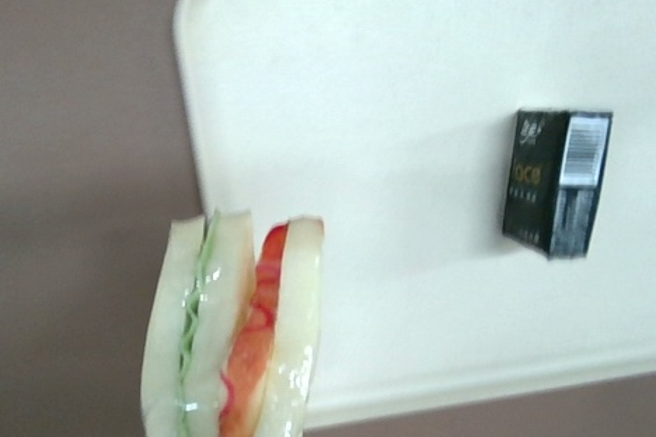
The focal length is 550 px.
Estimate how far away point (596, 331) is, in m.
0.359
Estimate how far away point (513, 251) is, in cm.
33.6
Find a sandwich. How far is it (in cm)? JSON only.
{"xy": [237, 370], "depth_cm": 14.2}
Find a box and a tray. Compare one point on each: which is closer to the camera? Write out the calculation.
Box: at (558, 182), depth ~ 27.4 cm
Tray: at (404, 102), depth ~ 30.4 cm
Depths: 27.4 < 30.4
Closer: box
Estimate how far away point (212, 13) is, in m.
0.281
